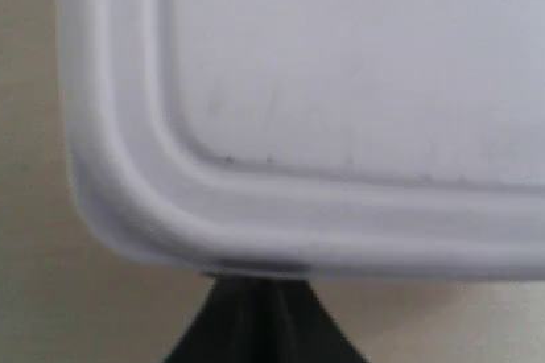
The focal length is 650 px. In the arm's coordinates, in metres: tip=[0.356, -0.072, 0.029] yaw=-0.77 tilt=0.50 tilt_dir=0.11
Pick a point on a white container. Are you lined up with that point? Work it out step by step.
White container: pixel (403, 19)
Going straight down, the gripper lands at: (198, 263)
Error right in the picture: about 0.055 m
Error up in the picture: about 0.065 m
Picture right, in the arm's axes = (cos(yaw), sin(yaw)) = (cos(-0.77), sin(-0.77)) = (0.718, -0.696)
Picture up, in the arm's axes = (-sin(yaw), cos(yaw)) = (0.696, 0.718)
Move = error right * picture right + error up * picture up = 0.055 * (0.718, -0.696) + 0.065 * (0.696, 0.718) = (0.085, 0.008) m
Goal = tip + move = (0.356, -0.072) + (0.085, 0.008) = (0.441, -0.064) m
Distance to move = sqrt(0.085^2 + 0.008^2) = 0.085 m
Lined up (within 0.02 m)? 0.085 >= 0.02, so no
